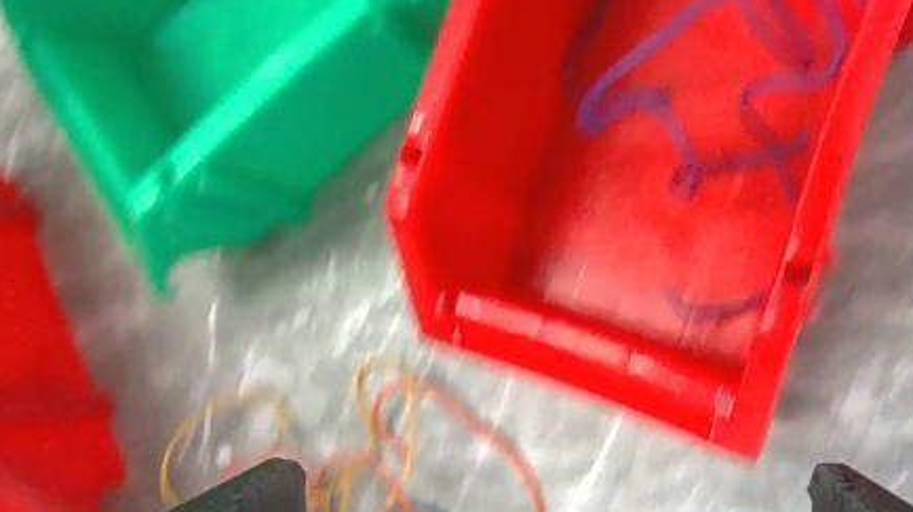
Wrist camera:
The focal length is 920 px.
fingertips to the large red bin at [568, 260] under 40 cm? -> Yes
